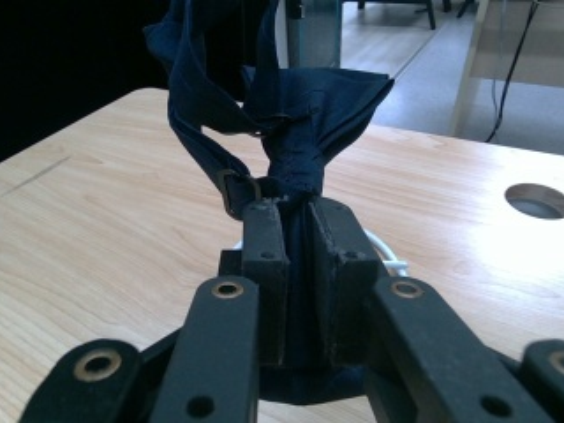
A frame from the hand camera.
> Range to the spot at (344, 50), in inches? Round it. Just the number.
103
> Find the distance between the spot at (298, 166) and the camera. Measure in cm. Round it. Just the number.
12
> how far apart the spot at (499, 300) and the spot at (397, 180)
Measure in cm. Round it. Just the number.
14
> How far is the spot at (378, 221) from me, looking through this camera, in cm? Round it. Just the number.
33
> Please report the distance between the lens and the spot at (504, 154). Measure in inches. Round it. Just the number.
15
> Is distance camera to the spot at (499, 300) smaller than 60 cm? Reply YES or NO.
YES
